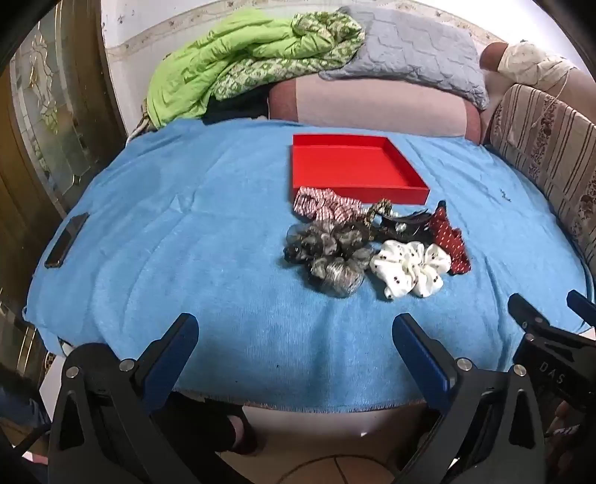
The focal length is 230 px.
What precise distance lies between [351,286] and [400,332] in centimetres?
13.8

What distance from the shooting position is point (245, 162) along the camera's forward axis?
48.9 cm

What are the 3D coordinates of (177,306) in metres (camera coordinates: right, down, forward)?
(-0.150, 0.072, 0.254)

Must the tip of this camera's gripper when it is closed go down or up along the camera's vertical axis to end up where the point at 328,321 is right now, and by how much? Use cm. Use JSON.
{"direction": "down", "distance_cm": 4.0}

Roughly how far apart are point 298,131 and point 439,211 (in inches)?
19.64

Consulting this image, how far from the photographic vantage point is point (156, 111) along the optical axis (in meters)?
0.652

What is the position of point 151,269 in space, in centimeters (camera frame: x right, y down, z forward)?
(-21.7, 3.1, 29.3)

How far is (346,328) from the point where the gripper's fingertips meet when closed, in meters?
0.114

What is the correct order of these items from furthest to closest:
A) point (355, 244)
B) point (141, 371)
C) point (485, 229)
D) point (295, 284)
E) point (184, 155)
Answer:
point (184, 155) → point (485, 229) → point (295, 284) → point (355, 244) → point (141, 371)

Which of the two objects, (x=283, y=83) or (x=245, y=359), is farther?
(x=283, y=83)

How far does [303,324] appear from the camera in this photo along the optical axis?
9.09 inches

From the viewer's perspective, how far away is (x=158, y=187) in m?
0.455

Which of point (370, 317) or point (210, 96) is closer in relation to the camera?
point (370, 317)

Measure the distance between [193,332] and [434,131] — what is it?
874mm

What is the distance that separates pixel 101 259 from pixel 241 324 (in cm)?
32.7

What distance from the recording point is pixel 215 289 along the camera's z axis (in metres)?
0.267

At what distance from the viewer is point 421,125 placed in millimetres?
618

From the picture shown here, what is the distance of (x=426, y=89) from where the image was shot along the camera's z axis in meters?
0.550

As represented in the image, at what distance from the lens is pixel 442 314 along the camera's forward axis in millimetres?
215

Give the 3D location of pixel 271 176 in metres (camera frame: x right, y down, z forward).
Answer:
(-0.049, -0.144, 0.437)

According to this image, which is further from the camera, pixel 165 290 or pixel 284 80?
pixel 284 80

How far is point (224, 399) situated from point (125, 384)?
172 millimetres

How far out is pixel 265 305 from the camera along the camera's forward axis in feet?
0.821

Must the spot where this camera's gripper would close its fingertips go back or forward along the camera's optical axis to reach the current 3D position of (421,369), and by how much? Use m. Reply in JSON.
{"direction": "back", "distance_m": 0.059}

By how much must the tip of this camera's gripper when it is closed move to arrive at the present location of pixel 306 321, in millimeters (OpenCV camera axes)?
(11, 41, 102)

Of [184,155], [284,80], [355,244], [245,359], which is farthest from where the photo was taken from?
[284,80]

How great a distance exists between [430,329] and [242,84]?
821mm
